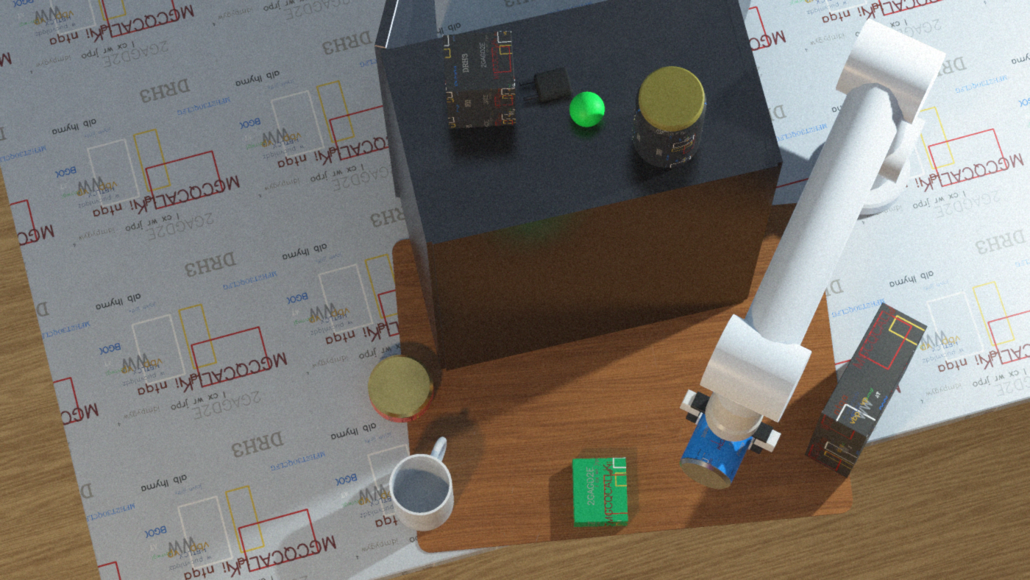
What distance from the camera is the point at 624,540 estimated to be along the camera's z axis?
467.4 centimetres

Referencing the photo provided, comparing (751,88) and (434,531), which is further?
(434,531)

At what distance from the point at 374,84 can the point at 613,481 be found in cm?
64.2

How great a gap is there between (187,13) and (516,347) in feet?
2.17

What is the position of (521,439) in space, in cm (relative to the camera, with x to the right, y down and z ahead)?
(0.9, 19.5, 379.7)

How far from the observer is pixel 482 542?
3758mm

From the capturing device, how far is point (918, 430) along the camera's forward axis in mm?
3816

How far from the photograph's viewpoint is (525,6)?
13.025ft

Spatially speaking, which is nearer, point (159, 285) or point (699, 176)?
point (699, 176)

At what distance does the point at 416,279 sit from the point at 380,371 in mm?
147

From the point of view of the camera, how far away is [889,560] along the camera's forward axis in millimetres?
4663

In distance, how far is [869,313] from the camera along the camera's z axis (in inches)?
151.41

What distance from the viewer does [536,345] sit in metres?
3.81

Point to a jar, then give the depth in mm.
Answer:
(669,117), 3185 mm

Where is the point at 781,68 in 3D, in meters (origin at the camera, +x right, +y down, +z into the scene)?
(0.361, -0.301, 3.943)

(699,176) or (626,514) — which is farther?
(626,514)

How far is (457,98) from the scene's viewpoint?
10.602ft

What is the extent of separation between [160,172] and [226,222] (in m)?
0.12
